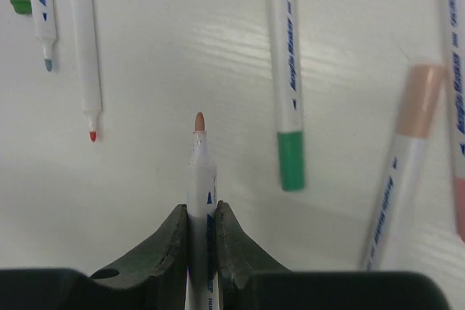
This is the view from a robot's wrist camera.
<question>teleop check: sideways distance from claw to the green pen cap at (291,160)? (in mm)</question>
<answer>Right: 44 millimetres</answer>
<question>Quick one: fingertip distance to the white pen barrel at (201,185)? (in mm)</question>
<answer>25 millimetres</answer>
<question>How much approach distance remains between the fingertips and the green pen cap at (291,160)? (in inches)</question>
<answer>1.1 inches</answer>
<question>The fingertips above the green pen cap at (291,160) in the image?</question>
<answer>No</answer>
